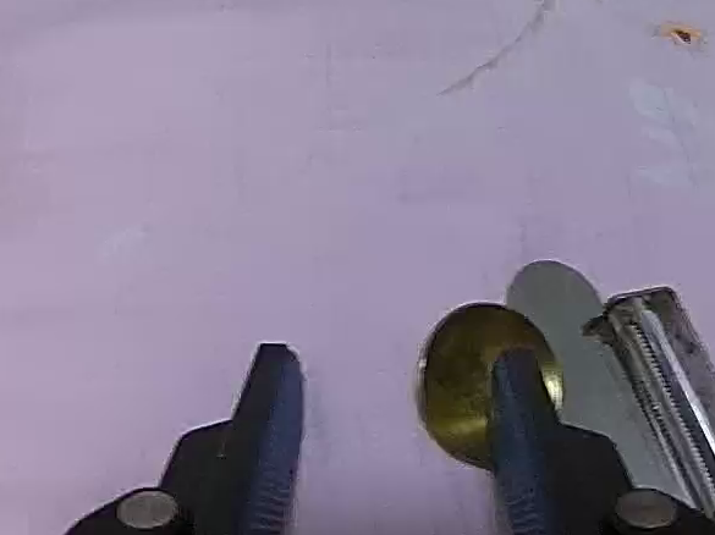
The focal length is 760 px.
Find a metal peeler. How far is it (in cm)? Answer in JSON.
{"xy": [689, 402], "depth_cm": 13.5}
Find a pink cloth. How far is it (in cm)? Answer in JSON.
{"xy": [115, 11], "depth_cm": 17.8}
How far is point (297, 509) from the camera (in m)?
0.115
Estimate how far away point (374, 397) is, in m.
0.129
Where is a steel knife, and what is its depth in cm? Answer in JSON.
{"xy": [561, 304], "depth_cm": 14.5}
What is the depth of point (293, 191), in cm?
15.3
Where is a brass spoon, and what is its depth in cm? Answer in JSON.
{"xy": [463, 384], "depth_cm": 12.6}
